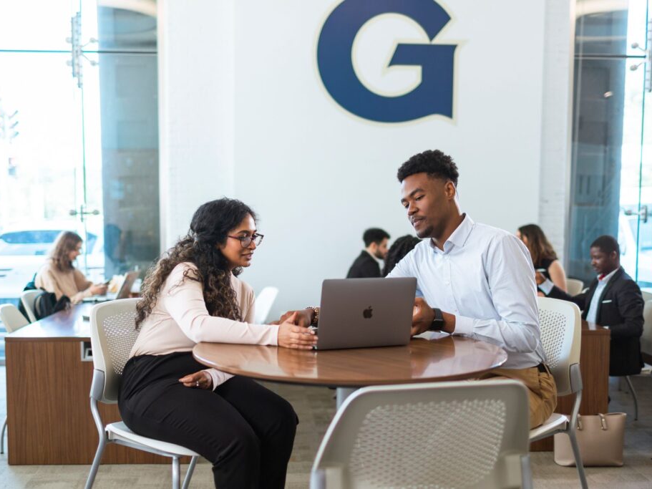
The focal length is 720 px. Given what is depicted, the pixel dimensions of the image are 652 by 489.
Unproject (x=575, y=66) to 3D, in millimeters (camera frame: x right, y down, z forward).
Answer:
(2272, -1625, 6564)

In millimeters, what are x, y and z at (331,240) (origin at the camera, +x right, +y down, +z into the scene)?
(43, -37, 6125)

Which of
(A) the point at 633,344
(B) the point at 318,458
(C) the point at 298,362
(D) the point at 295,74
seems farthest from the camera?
(D) the point at 295,74

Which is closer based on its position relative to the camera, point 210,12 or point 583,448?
point 583,448

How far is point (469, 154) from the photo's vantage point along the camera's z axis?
615cm

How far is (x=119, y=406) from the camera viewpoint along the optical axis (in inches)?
104

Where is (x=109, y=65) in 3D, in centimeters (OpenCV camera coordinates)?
(-199, -164, 659)

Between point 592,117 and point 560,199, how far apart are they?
0.86m

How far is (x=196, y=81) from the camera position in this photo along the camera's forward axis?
20.3 feet

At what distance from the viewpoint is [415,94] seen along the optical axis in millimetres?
6072

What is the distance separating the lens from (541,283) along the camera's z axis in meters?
4.87

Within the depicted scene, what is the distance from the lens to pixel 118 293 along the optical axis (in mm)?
5082

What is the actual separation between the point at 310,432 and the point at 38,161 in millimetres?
3933

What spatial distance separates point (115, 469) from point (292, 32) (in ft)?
12.4

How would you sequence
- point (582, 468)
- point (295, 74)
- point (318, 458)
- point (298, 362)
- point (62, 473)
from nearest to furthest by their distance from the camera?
1. point (318, 458)
2. point (298, 362)
3. point (582, 468)
4. point (62, 473)
5. point (295, 74)

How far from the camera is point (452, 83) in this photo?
6.08 meters

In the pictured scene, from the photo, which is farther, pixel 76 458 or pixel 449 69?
pixel 449 69

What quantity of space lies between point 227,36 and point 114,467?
3.82 metres

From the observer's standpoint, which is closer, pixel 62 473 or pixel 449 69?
pixel 62 473

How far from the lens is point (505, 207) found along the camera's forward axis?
6180 millimetres

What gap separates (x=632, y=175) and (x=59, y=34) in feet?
17.8

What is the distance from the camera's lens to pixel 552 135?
20.9ft

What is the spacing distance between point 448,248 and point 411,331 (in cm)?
48
